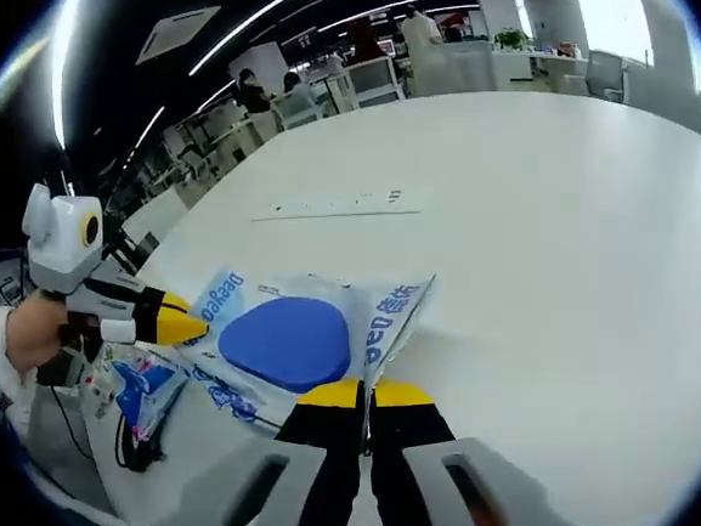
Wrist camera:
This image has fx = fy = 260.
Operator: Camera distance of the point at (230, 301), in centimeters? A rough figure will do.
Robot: 22 centimeters
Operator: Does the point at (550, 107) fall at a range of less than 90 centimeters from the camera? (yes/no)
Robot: yes
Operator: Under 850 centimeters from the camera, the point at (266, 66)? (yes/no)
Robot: yes
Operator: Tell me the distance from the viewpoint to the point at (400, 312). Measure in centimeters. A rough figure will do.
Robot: 12 centimeters
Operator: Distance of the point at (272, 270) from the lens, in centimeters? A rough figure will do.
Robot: 29 centimeters
